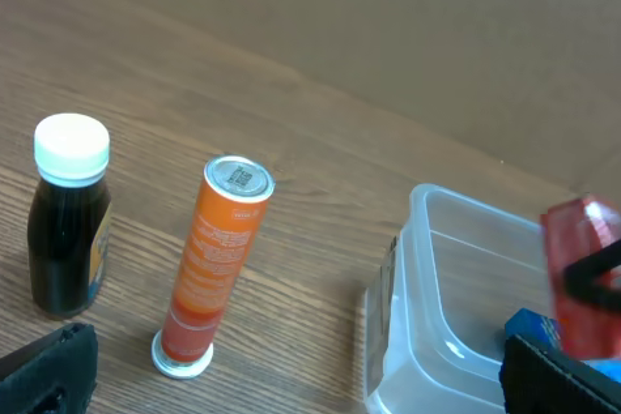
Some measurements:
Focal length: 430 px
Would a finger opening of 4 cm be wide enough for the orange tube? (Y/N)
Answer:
Y
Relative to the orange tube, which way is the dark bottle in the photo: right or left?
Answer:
left
